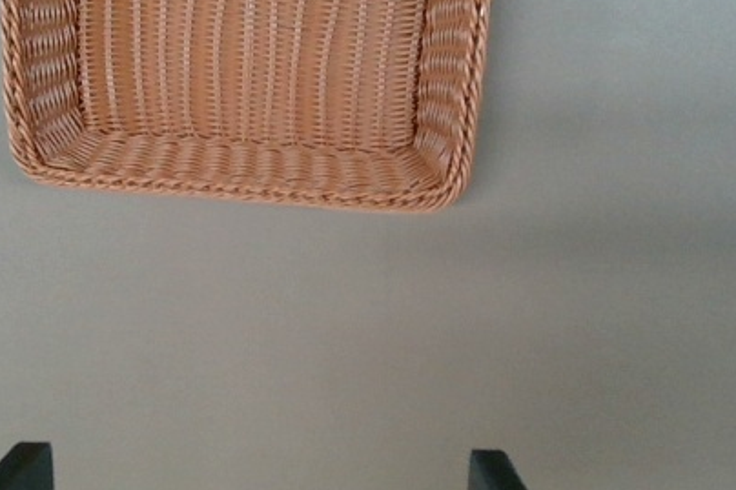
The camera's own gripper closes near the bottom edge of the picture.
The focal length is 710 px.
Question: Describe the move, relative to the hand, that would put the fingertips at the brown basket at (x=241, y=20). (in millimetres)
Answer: Left 41 millimetres; up 184 millimetres; forward 407 millimetres.

